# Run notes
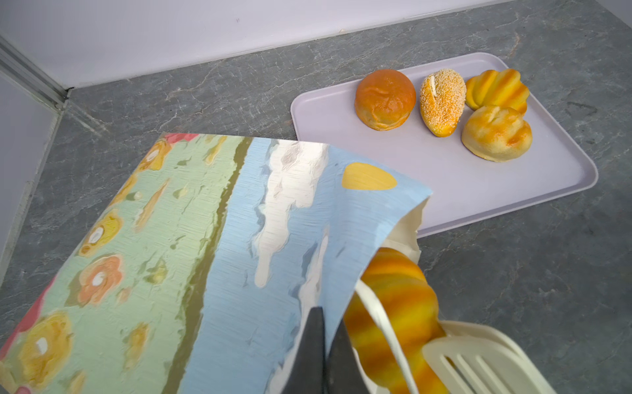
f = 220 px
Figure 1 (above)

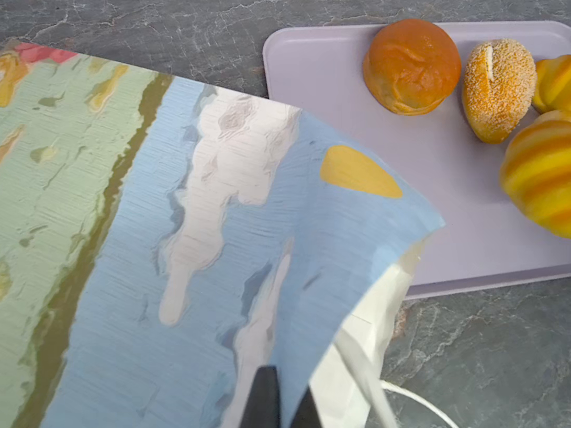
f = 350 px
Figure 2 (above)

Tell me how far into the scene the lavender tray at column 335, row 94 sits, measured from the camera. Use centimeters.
36.1 centimetres, roughly.

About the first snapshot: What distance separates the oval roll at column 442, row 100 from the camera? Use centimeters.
About 31.8 centimetres.

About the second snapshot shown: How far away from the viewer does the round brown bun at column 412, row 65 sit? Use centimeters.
Maybe 32.9 centimetres.

